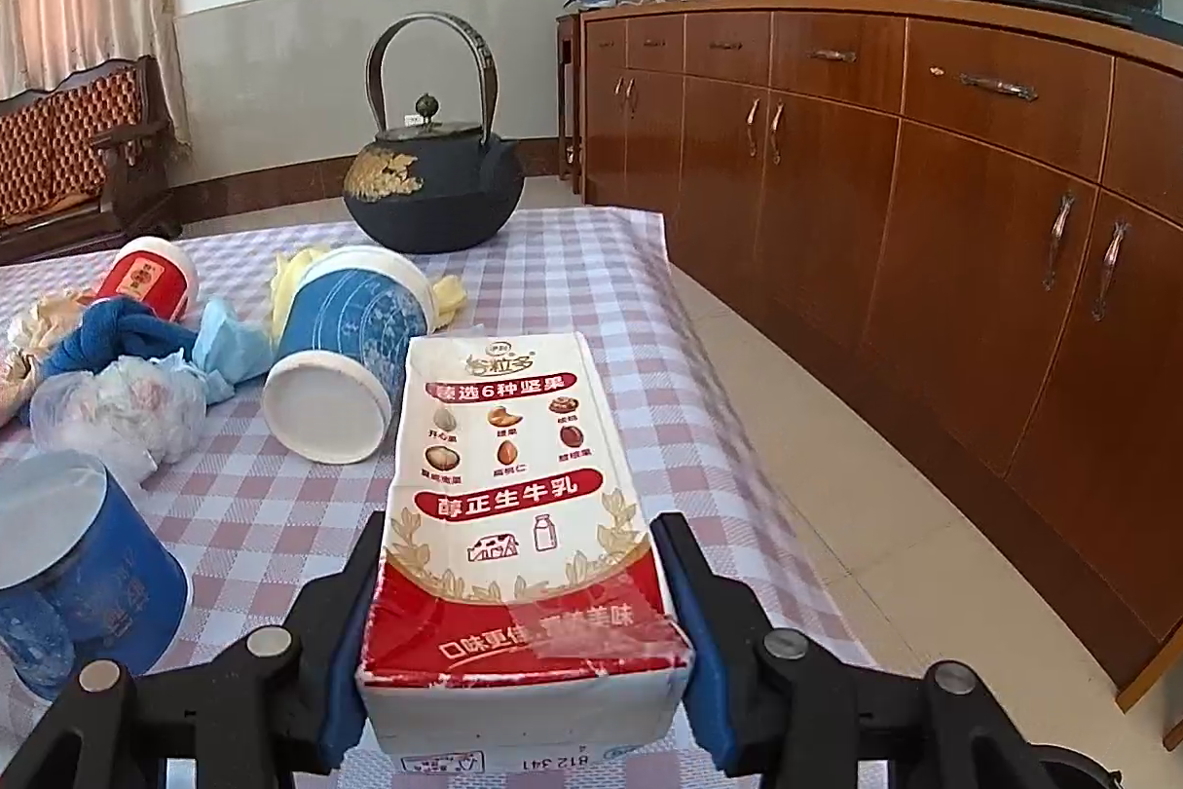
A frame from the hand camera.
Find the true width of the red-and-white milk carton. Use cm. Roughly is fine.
5
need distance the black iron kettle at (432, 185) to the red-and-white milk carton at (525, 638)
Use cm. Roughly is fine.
37
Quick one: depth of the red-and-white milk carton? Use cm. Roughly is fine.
9
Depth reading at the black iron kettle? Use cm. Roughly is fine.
41
